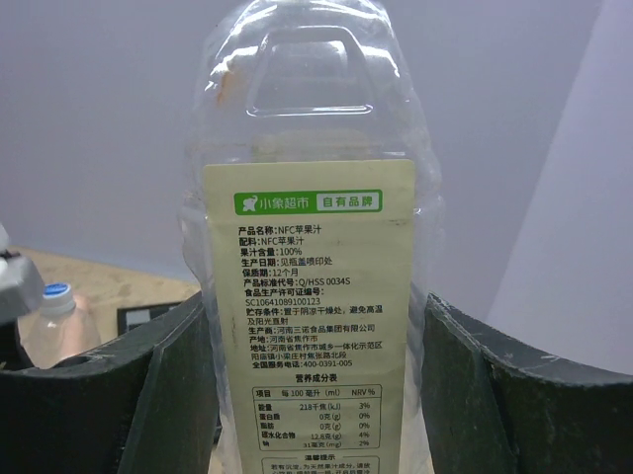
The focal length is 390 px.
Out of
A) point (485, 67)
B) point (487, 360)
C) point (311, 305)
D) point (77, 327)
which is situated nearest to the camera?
point (487, 360)

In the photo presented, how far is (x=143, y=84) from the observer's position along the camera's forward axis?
734mm

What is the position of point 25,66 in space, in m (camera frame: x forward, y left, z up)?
(0.749, 0.582, 0.344)

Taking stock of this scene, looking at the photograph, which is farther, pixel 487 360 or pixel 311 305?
pixel 311 305

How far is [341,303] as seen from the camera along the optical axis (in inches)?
4.01

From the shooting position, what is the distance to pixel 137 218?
83.5cm

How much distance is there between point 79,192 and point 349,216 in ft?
2.999

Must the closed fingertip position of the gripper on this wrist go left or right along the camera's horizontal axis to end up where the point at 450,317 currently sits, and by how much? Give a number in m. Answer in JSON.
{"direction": "right", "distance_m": 0.035}

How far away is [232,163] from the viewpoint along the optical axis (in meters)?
0.094

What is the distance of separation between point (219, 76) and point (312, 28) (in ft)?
0.088

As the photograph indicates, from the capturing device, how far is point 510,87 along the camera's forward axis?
66.0cm

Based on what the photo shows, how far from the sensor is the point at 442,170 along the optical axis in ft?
2.377

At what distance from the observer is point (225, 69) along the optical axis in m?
0.096

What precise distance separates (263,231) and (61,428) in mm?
55

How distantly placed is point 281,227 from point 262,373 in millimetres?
43

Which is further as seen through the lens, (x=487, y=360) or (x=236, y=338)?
(x=236, y=338)

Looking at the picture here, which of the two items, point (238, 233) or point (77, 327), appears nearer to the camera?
point (238, 233)

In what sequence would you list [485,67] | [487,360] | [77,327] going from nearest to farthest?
[487,360]
[77,327]
[485,67]

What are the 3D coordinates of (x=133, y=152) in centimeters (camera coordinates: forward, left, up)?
(78.4, 38.8, 18.4)

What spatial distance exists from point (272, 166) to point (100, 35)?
2.708 feet

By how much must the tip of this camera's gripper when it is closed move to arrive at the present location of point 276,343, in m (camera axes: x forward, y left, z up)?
(-0.044, 0.012, -0.009)

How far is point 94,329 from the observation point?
436 millimetres

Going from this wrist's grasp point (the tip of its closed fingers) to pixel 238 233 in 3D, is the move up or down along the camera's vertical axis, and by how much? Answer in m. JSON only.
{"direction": "up", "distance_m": 0.020}

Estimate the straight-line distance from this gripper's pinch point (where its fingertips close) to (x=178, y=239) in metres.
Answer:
0.759

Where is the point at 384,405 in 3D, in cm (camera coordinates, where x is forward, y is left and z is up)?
(11.5, -1.8, -4.8)

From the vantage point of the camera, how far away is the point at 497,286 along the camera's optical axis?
2.601 feet
